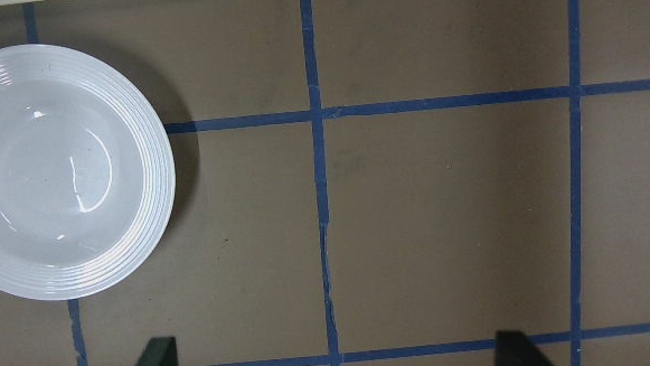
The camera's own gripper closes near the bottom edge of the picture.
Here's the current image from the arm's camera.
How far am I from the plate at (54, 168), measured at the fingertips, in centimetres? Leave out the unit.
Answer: 39.1
